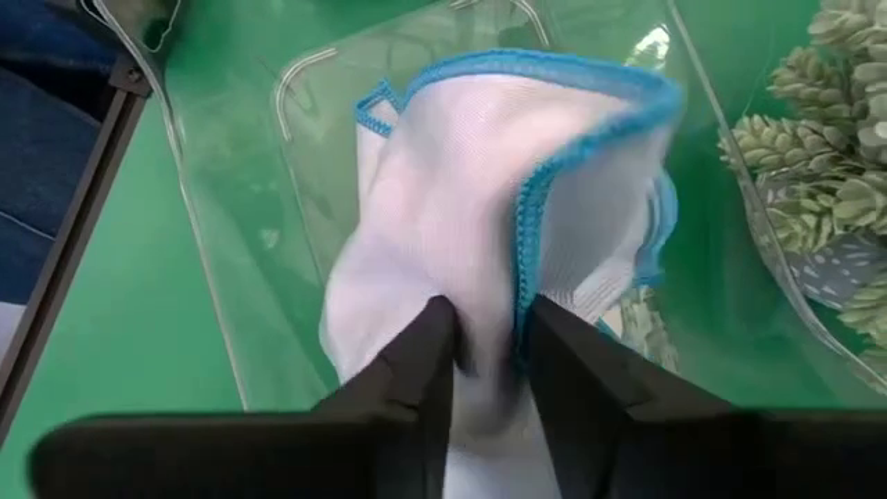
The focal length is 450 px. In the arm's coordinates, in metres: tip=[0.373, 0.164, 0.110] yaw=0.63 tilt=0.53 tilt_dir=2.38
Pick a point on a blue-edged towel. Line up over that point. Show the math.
Blue-edged towel: pixel (484, 208)
Going straight down, the gripper lands at: (487, 327)
Offset right in the picture ≈ -0.001 m
Offset up in the picture ≈ 0.026 m
Picture right, in the arm's axes = (cos(yaw), sin(yaw)) = (cos(0.63), sin(0.63)) = (0.808, 0.589)
Picture up, in the arm's axes = (-sin(yaw), cos(yaw)) = (-0.589, 0.808)
Move = offset right × picture right + offset up × picture up = -0.001 × (0.808, 0.589) + 0.026 × (-0.589, 0.808) = (-0.016, 0.020) m
New position = tip + move = (0.373, 0.164) + (-0.016, 0.020) = (0.357, 0.184) m
Distance to move = √((-0.016)² + 0.020²) = 0.026 m
Lined up before moving (within 0.02 m)? 0.026 ≥ 0.02, so no
